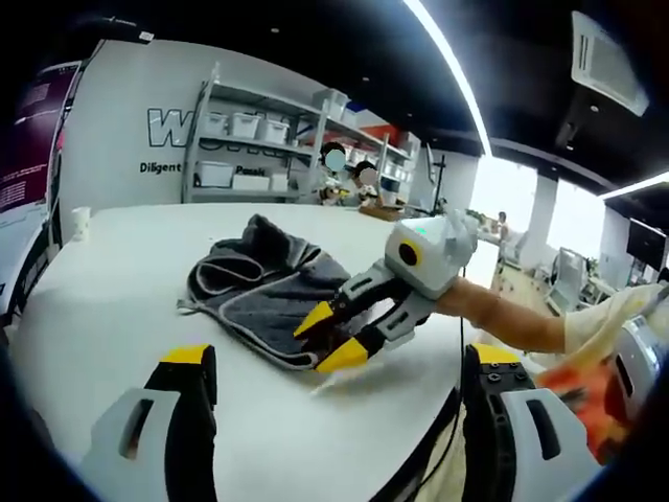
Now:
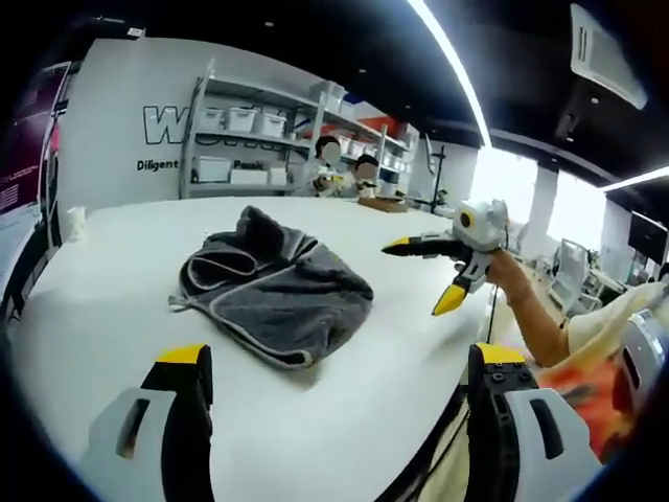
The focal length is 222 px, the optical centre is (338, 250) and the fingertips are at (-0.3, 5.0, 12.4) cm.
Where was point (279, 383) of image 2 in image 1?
[285, 383]
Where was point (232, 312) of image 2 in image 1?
[241, 316]
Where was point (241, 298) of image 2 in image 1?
[249, 303]
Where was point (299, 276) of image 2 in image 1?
[303, 283]
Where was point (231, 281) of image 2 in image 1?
[238, 287]
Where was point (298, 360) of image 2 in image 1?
[305, 362]
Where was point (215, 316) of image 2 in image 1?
[225, 320]
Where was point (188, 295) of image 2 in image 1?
[196, 299]
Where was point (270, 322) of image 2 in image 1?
[277, 327]
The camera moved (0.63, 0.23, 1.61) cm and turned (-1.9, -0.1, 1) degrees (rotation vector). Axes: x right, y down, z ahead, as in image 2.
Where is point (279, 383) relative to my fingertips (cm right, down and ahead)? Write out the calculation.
In image 1: (285, 383)
Lens distortion: too large to triangulate
Depth: about 17.7 cm
Right of the camera: about -5.6 cm
Down from the camera: about 12.5 cm
From the fingertips = (right, down, depth) - fingertips = (-5.6, 12.5, 17.7) - (-0.3, 5.0, 12.4) = (-5.3, 7.5, 5.3) cm
Between the fingers? no
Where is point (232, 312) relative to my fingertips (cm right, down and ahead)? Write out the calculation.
In image 1: (241, 316)
Lens distortion: too large to triangulate
Depth: about 22.9 cm
Right of the camera: about -12.3 cm
Down from the camera: about 7.1 cm
From the fingertips = (right, down, depth) - fingertips = (-12.3, 7.1, 22.9) - (-0.3, 5.0, 12.4) = (-12.0, 2.1, 10.5) cm
Between the fingers? no
